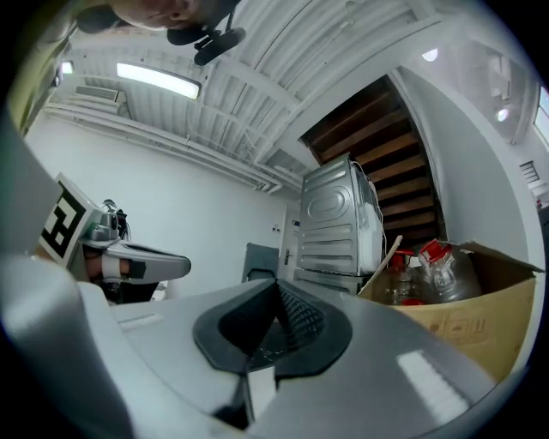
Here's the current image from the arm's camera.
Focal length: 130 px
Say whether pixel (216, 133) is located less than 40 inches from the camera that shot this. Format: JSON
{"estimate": false}
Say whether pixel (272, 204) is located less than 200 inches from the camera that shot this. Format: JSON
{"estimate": true}
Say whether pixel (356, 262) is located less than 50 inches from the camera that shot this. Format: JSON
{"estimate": true}
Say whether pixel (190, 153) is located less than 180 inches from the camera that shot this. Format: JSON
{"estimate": true}
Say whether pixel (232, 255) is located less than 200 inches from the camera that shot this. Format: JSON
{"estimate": true}
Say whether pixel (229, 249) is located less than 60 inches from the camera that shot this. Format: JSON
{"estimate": false}
